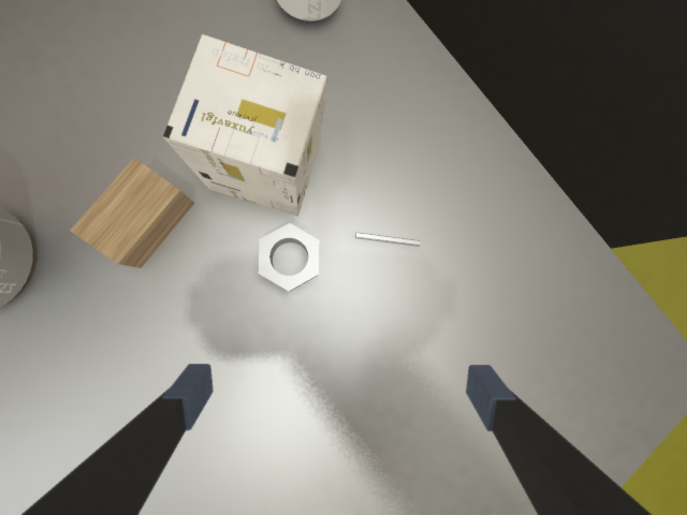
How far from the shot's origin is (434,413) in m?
0.239

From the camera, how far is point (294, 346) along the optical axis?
0.234 m

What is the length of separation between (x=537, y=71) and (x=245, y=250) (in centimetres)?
50.5

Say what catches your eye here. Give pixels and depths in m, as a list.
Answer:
- box (249,123): 0.165 m
- nut (281,239): 0.223 m
- block (133,216): 0.204 m

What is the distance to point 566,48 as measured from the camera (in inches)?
17.35

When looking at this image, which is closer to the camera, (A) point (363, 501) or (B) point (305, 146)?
(B) point (305, 146)

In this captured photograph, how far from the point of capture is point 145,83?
0.243m

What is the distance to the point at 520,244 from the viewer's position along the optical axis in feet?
0.858

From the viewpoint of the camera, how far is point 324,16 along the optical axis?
0.258m

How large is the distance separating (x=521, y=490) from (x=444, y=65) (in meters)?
0.323

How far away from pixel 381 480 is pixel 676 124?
50.4cm

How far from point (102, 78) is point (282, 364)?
0.237m

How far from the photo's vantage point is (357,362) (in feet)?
0.779

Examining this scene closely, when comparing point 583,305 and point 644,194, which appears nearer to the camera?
point 583,305

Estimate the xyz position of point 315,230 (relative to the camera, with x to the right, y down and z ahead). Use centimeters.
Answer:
(-2.0, -2.0, 24.5)

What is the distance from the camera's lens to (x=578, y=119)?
48.8 centimetres

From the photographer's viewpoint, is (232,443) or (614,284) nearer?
(232,443)

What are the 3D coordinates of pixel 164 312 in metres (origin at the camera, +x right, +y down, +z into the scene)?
(-0.119, 0.037, 0.227)
